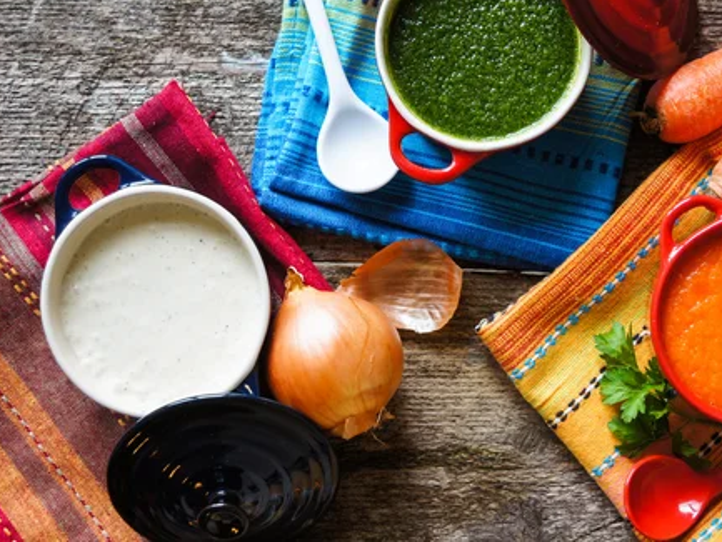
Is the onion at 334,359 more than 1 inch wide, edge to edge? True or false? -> true
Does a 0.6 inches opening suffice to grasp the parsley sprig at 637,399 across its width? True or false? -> false
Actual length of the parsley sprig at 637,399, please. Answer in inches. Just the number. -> 3
